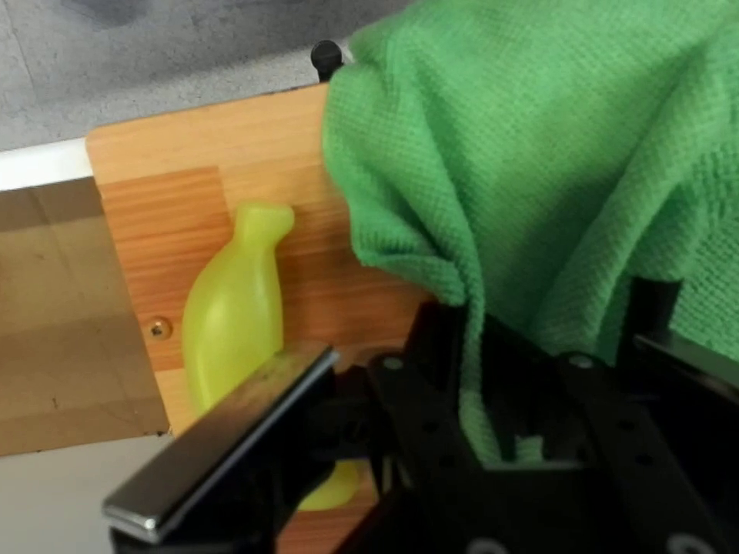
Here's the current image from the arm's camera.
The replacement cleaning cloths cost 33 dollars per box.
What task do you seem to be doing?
Handling a cloth with the gripper.

the depth at point (430, 237)?
approximately 160 mm

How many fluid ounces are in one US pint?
16 fluid ounces

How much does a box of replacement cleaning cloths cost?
A box of replacement cleaning cloths costs 33 dollars.

Give me the depth of the toy banana at pixel (236, 315).
approximately 149 mm

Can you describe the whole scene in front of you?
My dark gripper is at the bottom of the view, with a bunched green cloth at its jaws. A yellow toy banana lies on a wooden surface partly under the cloth. Brown cardboard is visible on the left, and a grey floor shows at the top.

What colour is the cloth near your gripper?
The cloth is green.

What's the spatial distance between point (442, 278) and point (720, 142)?
approximately 78 mm

Roughly how far is point (191, 258) from the toy banana at pixel (236, 315) in the actual scene?
approximately 35 mm

